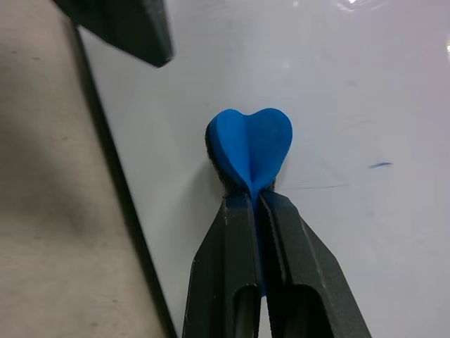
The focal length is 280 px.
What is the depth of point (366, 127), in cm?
11.3
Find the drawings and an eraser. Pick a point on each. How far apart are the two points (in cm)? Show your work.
Drawings: pixel (380, 165), depth ~ 11.0 cm
Eraser: pixel (252, 141), depth ~ 10.8 cm
Offset in the image plane ~ 5.2 cm
Depth offset = 11.0 - 10.8 = 0.2 cm
Straight-line distance = sqrt(offset in the image plane**2 + depth offset**2) = sqrt(5.2**2 + 0.2**2) = 5.2 cm
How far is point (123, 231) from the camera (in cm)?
13.1
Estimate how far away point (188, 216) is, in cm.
11.9
